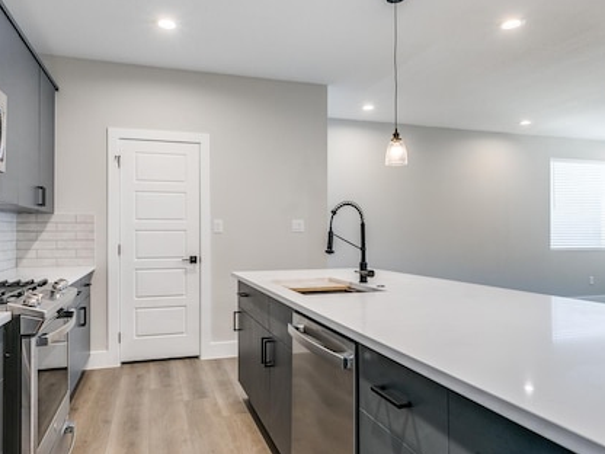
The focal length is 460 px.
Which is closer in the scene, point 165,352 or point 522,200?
point 165,352

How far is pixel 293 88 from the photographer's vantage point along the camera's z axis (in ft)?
14.9

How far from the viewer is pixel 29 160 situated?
294cm

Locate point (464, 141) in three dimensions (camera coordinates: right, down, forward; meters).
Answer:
(2.42, -1.27, 6.82)

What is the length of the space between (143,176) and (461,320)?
3314mm

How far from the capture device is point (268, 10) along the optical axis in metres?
3.08

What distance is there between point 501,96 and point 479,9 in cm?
230

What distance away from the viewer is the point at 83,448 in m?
2.42

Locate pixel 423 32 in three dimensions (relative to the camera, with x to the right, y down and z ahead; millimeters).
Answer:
(921, -1476, 3458)

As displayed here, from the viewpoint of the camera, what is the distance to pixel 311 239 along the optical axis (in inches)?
180

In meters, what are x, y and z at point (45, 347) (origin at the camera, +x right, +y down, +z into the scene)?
(-1.00, 0.46, 1.76)

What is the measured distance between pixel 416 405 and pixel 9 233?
354cm

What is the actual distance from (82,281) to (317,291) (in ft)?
6.08

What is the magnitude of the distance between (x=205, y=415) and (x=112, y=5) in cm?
273

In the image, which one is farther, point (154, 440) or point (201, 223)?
point (201, 223)

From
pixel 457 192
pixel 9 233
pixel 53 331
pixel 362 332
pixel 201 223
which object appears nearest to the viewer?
pixel 362 332

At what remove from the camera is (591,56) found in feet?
12.9

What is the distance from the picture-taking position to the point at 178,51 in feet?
12.3

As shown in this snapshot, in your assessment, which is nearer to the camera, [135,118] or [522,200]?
[135,118]

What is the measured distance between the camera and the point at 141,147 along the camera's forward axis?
4019 millimetres

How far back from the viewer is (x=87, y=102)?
3887 millimetres

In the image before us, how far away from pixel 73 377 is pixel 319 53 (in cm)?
305

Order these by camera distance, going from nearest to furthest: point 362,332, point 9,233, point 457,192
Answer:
point 362,332 → point 9,233 → point 457,192
